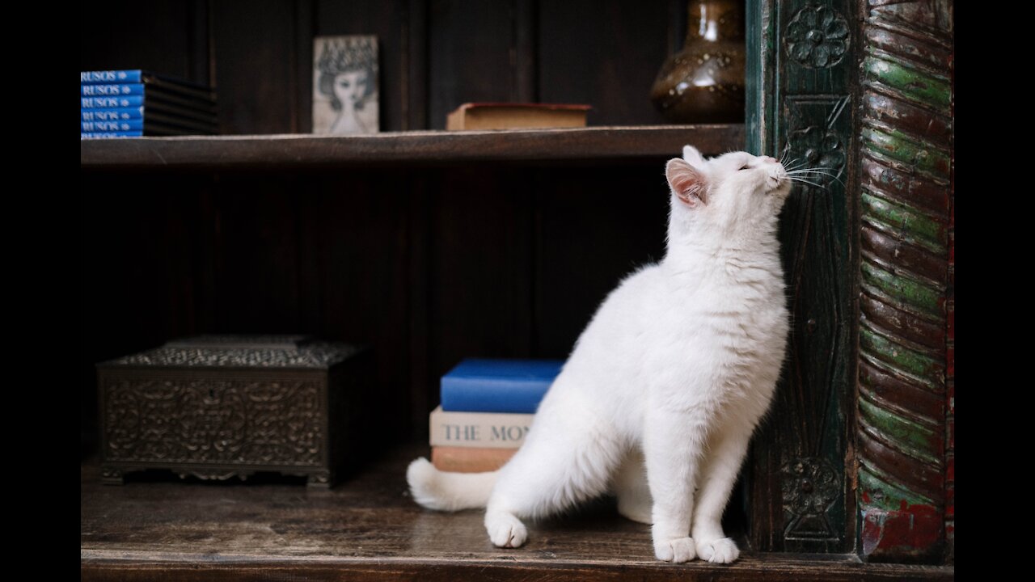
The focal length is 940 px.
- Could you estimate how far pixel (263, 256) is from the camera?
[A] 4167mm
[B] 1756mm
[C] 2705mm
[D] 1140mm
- D
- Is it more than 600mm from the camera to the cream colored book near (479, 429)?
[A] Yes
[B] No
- A
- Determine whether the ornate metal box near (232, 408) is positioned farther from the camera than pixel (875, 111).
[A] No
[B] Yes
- B
